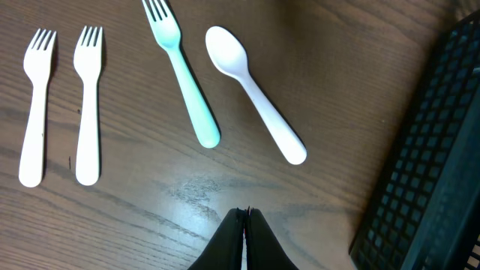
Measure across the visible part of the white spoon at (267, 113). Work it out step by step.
Physical span ≈ 16.5 cm
Opposite edges: (210, 28), (300, 163)
Apparent span = √((300 − 210)² + (163 − 28)²) = 162 px
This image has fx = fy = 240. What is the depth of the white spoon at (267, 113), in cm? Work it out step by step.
Distance from the camera = focal length × physical span / apparent span = 240 × 16.5 / 162 = 24.4 cm
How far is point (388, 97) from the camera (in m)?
0.25
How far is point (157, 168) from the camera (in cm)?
25.1
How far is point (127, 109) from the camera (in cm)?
24.9
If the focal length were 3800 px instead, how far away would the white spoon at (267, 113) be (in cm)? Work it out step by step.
Distance from the camera = focal length × physical span / apparent span = 3800 × 16.5 / 162 = 387.0 cm
